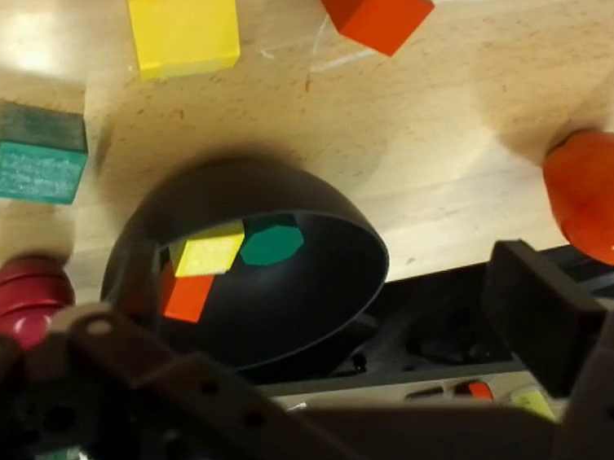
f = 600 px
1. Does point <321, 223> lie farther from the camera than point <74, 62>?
yes
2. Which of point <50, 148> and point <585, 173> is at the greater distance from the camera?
point <585, 173>
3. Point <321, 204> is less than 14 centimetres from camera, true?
no
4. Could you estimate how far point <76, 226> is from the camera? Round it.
34 centimetres
